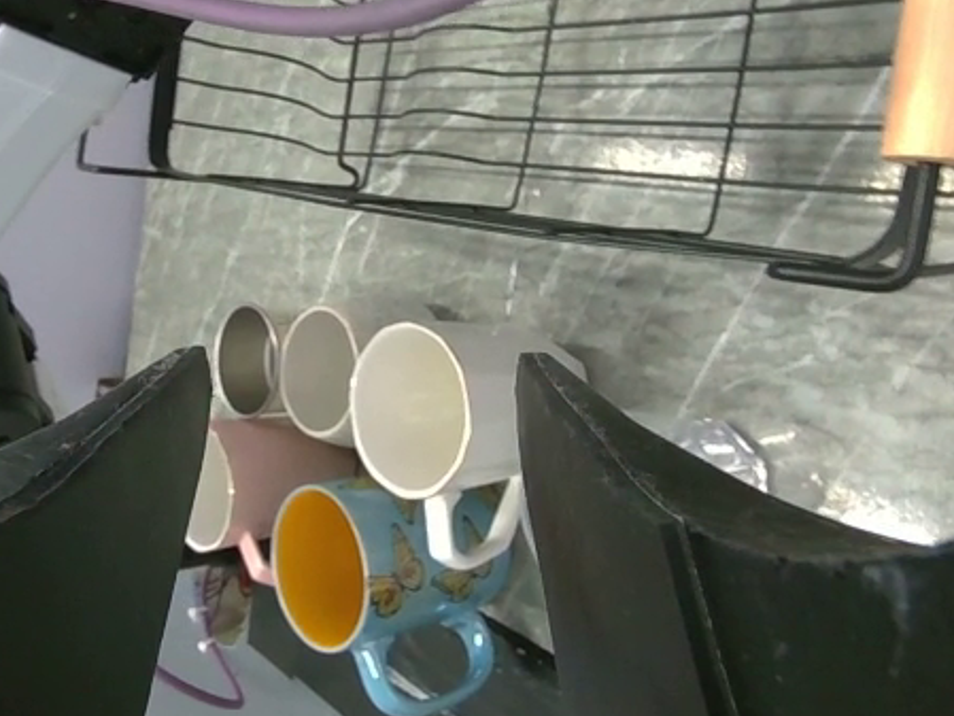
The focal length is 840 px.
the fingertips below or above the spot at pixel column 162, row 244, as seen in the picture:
Below.
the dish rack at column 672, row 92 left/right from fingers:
0.150 meters to the right.
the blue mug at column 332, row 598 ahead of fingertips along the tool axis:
0.073 meters.
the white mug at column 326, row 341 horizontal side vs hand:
Left.
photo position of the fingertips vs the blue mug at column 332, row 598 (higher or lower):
Higher.
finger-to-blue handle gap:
0.333 meters.
